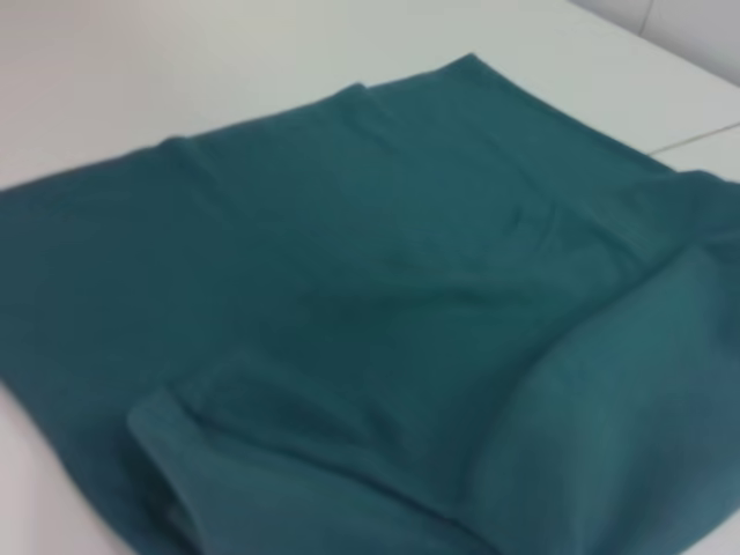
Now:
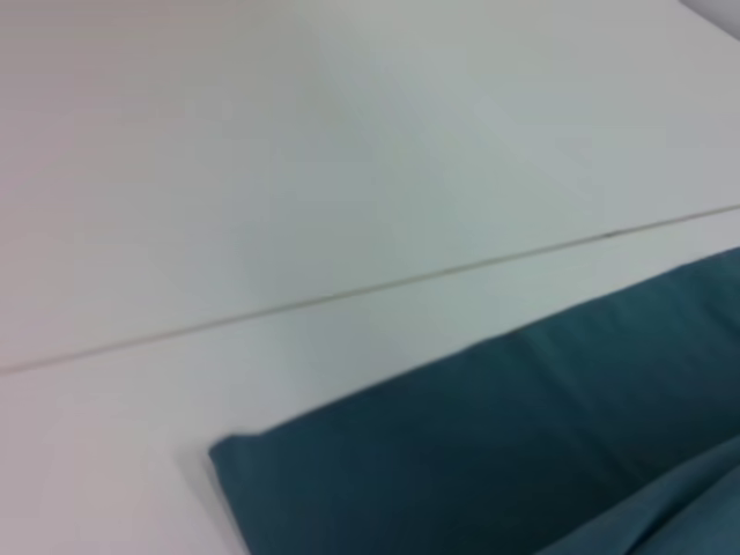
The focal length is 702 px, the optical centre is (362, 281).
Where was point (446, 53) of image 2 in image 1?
[305, 53]
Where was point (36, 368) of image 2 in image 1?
out of view
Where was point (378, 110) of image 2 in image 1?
[233, 113]
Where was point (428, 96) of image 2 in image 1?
[285, 95]
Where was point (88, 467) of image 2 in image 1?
out of view
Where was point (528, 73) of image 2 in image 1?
[388, 63]
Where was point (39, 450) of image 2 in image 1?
out of view
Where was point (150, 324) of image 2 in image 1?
out of view
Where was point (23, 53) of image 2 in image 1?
out of view
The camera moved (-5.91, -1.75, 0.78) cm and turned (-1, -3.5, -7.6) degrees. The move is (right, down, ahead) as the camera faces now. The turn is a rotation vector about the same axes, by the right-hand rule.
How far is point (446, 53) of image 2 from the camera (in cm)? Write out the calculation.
Same point in image 1: (305, 53)
Lens distortion: small
Without the rotation = (305, 53) rotated by (1, 3.5, 7.6) degrees = (379, 37)
Disparity in x = 379 - 446 = -67 px
Pixels from centre = 379 - 362 = 17 px
Depth = (focal length · move right - pixels from centre · move ahead) / disparity = (702 · (-5.91) - 17 · 0.78) / (-67) = (-4148.82 - 13.26) / (-67) = -4162.08 / (-67) = 62.1 cm
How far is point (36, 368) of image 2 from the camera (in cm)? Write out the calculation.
Same point in image 1: out of view, so can't triangulate
Depth ≈ 31.1 cm
